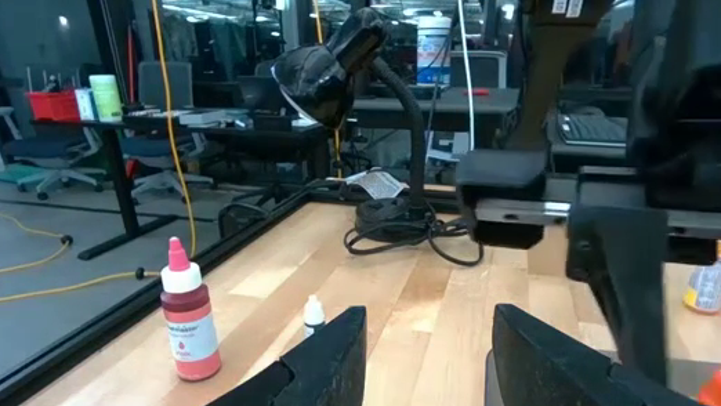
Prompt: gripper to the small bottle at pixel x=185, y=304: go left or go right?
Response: My answer: left.

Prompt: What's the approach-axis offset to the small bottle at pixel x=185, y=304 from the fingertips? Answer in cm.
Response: Looks like 20.8 centimeters.

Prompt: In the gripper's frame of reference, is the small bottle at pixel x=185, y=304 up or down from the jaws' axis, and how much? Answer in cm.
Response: It's 10.0 centimeters down.

